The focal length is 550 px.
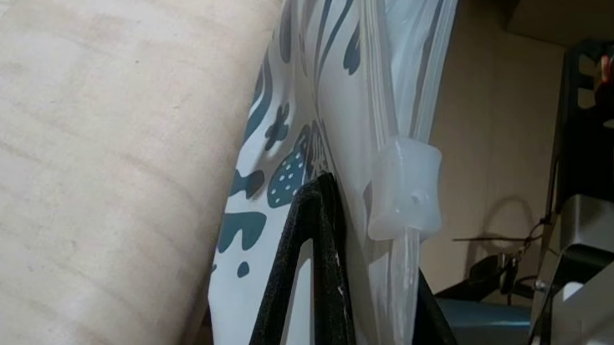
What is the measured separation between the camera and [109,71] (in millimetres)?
250

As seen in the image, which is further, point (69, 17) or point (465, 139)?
point (465, 139)

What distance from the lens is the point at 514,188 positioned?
47.27 inches

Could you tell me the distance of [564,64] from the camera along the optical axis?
0.588m

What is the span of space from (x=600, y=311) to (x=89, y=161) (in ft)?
1.067

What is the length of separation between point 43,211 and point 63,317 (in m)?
0.045

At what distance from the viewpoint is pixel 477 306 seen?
758 mm

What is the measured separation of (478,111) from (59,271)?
123.3 cm

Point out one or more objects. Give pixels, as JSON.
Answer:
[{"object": "slider", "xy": [403, 187]}]

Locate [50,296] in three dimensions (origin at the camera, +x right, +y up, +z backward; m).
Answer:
(-0.091, -0.044, -0.187)

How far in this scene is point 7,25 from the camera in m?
0.259

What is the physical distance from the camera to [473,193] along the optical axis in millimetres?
1180

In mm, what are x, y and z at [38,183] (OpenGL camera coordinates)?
(-106, -4, -212)

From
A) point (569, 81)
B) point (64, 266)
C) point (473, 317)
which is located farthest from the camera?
point (473, 317)

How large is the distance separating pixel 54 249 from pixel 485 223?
41.58 inches

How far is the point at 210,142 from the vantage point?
24.2cm

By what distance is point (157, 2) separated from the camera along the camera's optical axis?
0.281m

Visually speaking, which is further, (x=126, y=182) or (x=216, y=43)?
(x=216, y=43)
